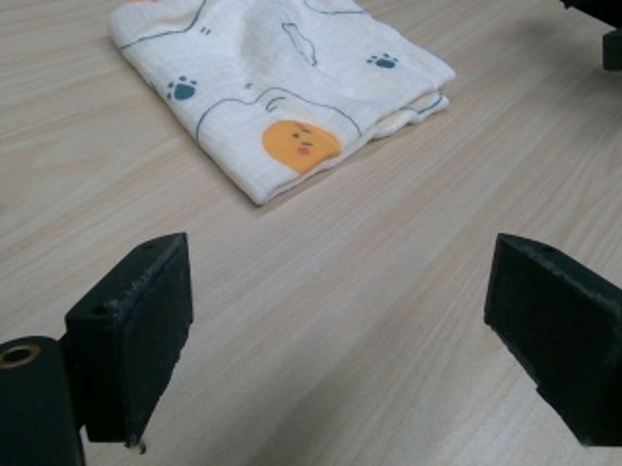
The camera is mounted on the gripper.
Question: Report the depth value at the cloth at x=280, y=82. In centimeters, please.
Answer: 21.0 cm

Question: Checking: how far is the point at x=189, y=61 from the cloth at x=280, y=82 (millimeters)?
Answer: 47 mm

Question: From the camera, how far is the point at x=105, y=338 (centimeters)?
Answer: 6.4 cm

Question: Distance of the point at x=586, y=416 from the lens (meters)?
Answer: 0.072 m

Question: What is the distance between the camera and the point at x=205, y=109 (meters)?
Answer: 0.194 m

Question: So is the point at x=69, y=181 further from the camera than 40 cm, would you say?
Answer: no

